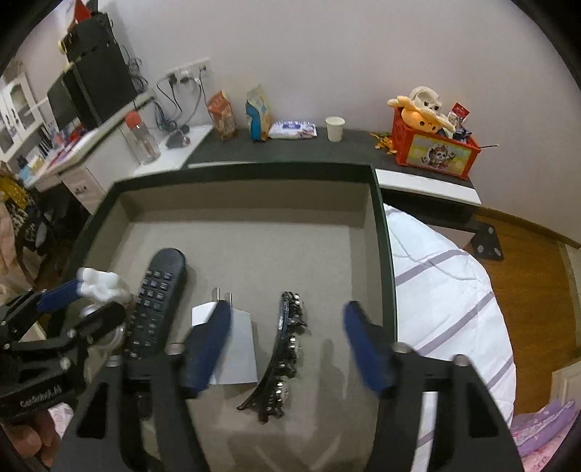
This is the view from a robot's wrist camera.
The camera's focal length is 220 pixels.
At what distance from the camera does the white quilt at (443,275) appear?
16.0 cm
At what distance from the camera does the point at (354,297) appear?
16.2 cm
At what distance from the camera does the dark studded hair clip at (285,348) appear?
13.6 cm
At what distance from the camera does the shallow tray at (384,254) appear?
12.5 cm
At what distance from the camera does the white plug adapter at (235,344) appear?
12.8 cm
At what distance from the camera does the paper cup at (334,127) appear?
75.8 cm
